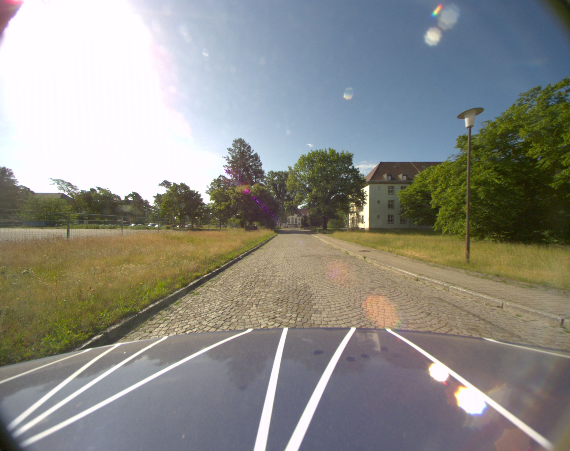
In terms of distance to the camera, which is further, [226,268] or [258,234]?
[258,234]

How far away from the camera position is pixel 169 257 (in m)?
7.43

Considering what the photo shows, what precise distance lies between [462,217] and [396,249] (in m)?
9.91

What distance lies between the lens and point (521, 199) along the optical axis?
51.6 feet

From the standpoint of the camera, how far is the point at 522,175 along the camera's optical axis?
637 inches

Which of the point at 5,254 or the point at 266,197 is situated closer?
the point at 5,254

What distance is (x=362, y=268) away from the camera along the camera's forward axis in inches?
315

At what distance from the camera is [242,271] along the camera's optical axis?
7619 mm

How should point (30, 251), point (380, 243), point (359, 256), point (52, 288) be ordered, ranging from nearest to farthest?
point (52, 288)
point (30, 251)
point (359, 256)
point (380, 243)

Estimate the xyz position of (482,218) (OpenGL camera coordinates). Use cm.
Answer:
(1721, 83, -1757)

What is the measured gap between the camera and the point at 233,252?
419 inches

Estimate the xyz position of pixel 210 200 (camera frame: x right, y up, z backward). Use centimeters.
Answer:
(-1805, 647, -4776)

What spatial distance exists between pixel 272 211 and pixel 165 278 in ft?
139

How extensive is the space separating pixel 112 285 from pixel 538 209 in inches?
970

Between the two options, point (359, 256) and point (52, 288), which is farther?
point (359, 256)

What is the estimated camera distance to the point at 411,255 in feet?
31.4

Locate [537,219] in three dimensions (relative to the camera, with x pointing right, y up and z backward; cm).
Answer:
(1913, 66, -1525)

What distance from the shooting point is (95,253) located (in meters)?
6.69

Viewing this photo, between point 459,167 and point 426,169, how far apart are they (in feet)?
105

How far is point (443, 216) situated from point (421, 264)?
41.3 feet

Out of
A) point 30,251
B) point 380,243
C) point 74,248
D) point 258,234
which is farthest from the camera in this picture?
point 258,234

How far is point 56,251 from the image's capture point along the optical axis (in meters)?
6.66

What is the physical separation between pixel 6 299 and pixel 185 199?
47.9 metres
